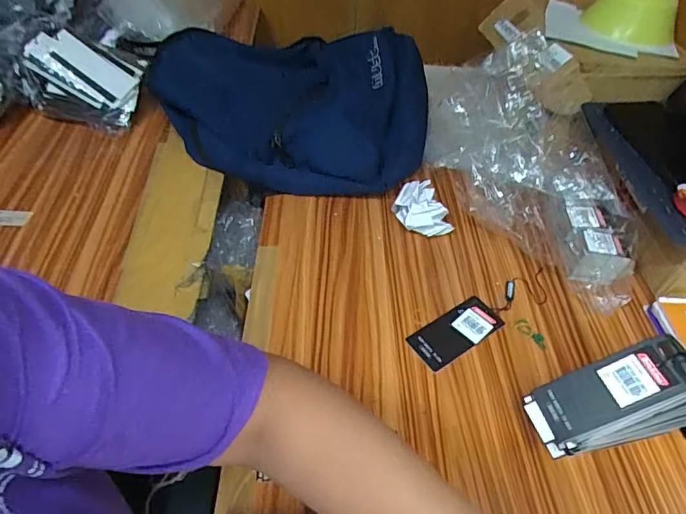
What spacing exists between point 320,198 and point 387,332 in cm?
22.5

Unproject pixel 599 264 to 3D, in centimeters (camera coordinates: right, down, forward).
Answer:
(30.5, 0.9, 56.2)

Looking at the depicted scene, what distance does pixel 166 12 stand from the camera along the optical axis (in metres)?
0.83

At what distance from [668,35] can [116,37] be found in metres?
0.89

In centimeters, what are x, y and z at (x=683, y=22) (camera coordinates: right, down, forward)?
(50.3, -34.7, 70.1)

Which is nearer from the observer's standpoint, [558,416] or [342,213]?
[558,416]

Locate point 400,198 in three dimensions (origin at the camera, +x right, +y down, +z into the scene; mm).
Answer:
(74, -75, 611)

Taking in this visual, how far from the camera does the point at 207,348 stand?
27.7 cm

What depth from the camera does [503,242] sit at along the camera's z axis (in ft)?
2.00

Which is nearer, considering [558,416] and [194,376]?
[194,376]

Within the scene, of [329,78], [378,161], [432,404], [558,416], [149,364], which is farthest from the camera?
[329,78]

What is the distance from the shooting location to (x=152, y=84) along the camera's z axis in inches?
28.34

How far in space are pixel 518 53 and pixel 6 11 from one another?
71.6 cm

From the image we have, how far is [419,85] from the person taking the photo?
0.80 meters

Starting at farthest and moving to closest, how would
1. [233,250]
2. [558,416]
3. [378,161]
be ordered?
[378,161] > [233,250] > [558,416]

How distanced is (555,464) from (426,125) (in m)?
0.53

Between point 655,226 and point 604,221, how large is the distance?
0.05 metres

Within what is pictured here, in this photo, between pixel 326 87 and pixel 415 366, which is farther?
pixel 326 87

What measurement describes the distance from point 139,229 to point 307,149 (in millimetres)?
248

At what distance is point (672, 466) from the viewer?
0.44 m

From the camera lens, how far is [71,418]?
0.709 feet

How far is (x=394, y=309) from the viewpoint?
54.8 cm

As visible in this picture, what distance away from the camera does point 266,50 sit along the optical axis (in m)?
0.81
